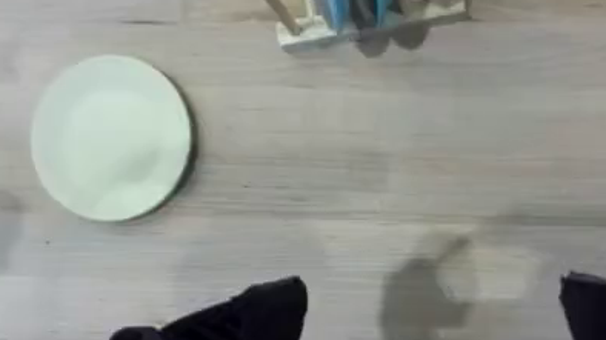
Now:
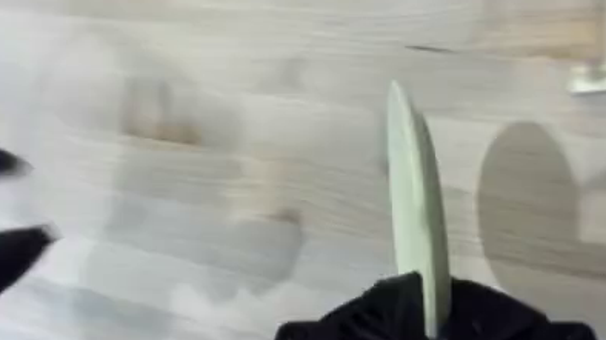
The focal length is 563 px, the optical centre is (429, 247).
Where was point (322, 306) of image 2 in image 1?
[65, 297]
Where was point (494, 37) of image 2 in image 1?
[205, 5]
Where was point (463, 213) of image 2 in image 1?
[200, 176]
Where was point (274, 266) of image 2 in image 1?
[7, 264]
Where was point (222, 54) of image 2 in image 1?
out of view
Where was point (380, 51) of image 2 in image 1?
[95, 28]
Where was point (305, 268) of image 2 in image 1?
[42, 259]
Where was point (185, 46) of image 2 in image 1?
out of view
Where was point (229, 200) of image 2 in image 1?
out of view
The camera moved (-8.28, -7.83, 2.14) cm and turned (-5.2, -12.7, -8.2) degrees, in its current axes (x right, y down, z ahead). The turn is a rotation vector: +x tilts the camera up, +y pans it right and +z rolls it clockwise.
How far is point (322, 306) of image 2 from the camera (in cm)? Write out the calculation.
Same point in image 1: (65, 297)
Lens distortion: small
Corrected for the turn = (65, 297) rotated by (5.2, 12.7, 8.2) degrees = (222, 205)
Shift in y = 205 - 306 = -101 px
Pixels from centre = 205 - 247 = -42 px
Depth = (focal length * move down - pixels from centre * move ahead) / shift = (563 * (-7.83) - (-42) * 2.14) / (-101) = (-4408.29 - (-89.88)) / (-101) = -4318.41 / (-101) = 42.8 cm
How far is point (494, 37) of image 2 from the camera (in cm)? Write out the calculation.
Same point in image 1: (205, 5)
Lens distortion: small
Corrected for the turn = (205, 5) rotated by (5.2, 12.7, 8.2) degrees = (372, -64)
Shift in x = 372 - 494 = -122 px
Pixels from centre = 372 - 429 = -57 px
Depth = (focal length * move right - pixels from centre * move ahead) / shift = (563 * (-8.28) - (-57) * 2.14) / (-122) = (-4661.64 - (-121.98)) / (-122) = -4539.66 / (-122) = 37.2 cm
